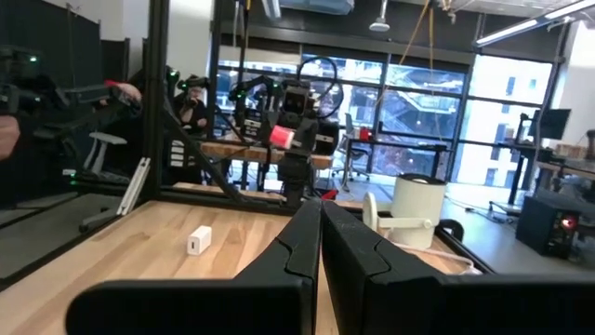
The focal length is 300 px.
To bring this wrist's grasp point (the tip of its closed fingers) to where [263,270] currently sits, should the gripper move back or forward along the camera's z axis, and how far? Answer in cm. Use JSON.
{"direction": "back", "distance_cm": 4.8}

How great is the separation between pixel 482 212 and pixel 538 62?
2420 mm

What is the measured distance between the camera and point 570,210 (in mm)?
2671

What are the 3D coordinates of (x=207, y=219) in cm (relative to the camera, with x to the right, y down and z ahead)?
(-20.1, 12.4, 68.8)

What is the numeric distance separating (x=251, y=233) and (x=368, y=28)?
4.234 meters

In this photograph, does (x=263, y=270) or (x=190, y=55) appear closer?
(x=263, y=270)

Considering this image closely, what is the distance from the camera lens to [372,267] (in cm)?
6.2

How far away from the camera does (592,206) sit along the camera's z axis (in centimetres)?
276.7

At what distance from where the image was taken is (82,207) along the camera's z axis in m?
2.683

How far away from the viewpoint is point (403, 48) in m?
4.231

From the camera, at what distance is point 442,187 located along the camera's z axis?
626mm

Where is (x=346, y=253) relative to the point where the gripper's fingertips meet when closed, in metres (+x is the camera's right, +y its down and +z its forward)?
(0.001, 0.003, -0.037)

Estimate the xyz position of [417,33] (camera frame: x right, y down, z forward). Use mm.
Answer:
(1716, -1840, 4240)

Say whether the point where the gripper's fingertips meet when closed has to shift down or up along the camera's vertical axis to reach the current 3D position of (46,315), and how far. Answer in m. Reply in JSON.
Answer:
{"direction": "down", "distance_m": 0.157}

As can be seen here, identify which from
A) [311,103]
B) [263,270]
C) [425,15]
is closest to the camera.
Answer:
[263,270]

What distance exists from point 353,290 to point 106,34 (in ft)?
13.311

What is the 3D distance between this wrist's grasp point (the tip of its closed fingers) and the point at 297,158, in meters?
0.638

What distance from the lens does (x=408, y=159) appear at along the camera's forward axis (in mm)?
4517

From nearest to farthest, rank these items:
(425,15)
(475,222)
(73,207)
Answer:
(73,207), (475,222), (425,15)

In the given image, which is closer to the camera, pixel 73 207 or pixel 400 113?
pixel 73 207

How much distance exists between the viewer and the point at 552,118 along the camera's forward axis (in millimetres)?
3236

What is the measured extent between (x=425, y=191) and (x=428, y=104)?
4279mm

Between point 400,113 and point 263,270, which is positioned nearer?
point 263,270

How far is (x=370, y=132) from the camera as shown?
4.390m

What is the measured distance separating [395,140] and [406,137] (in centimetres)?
16.9

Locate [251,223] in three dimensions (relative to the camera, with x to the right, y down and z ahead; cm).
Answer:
(-10.3, 13.5, 69.4)

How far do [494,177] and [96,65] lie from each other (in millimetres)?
5392
